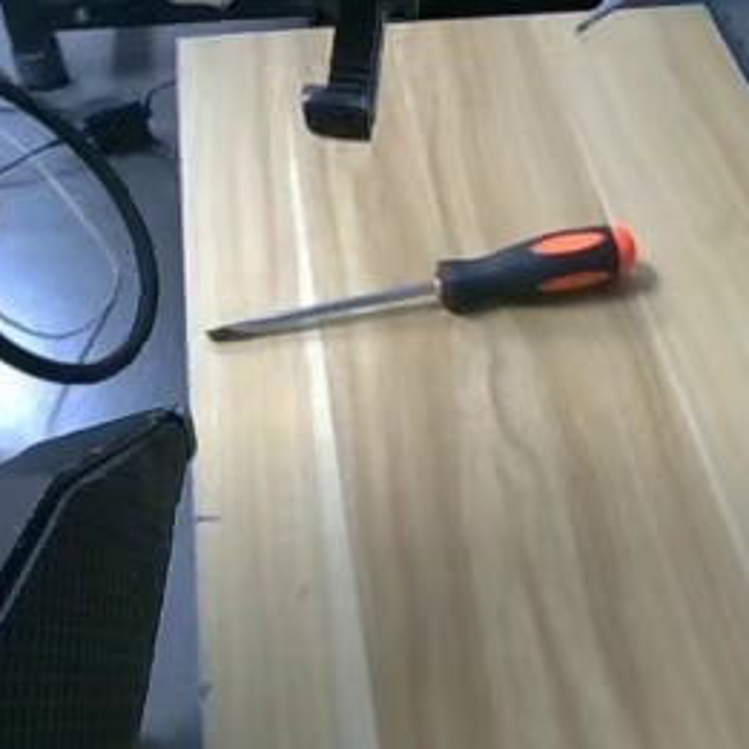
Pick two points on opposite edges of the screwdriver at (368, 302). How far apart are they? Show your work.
Actual span ≈ 18.0 cm
Edges: (208, 335), (635, 249)
Span in the image = sqrt((635 - 208)^2 + (335 - 249)^2) = 436 px
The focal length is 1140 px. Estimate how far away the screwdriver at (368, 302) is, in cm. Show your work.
Distance from the camera = focal length * actual span / span in the image = 1140 * 18.0 / 436 = 47.1 cm
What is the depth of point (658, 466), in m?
0.425
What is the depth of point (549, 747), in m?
0.355
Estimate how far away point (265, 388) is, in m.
0.438
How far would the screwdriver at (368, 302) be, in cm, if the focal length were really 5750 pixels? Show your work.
Distance from the camera = focal length * actual span / span in the image = 5750 * 18.0 / 436 = 237.4 cm
